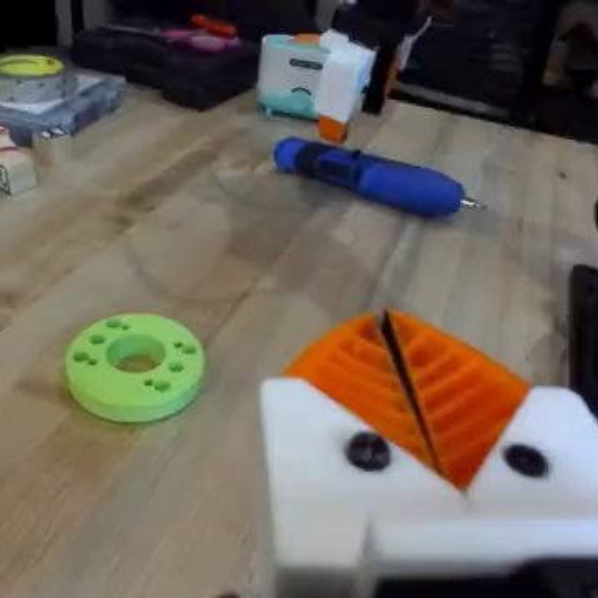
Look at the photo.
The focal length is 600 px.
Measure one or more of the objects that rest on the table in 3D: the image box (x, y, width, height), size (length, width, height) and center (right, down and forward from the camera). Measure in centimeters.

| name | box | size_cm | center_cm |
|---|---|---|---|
| green plastic disc | [61, 314, 143, 108] | [8.6, 7.9, 2.0] | [-10.6, 4.7, 38.1] |

